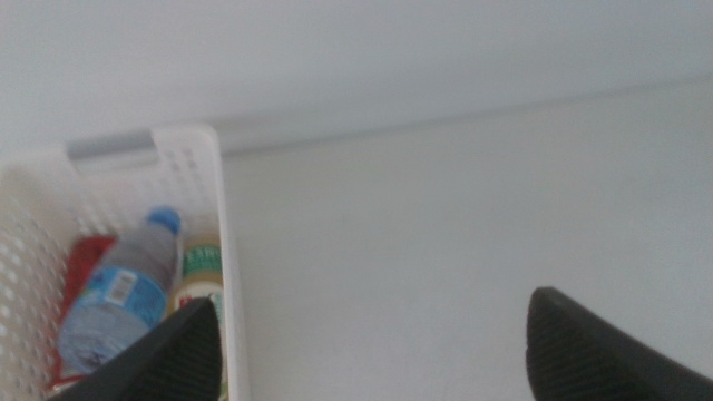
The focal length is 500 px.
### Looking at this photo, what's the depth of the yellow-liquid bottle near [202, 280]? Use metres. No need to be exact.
0.44

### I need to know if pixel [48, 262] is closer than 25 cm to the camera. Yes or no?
no

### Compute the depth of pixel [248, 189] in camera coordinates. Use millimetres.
599

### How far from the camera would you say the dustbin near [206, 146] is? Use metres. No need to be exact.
0.45

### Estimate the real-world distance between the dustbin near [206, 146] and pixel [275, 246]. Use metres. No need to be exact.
0.15

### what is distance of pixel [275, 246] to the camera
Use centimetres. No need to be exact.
55

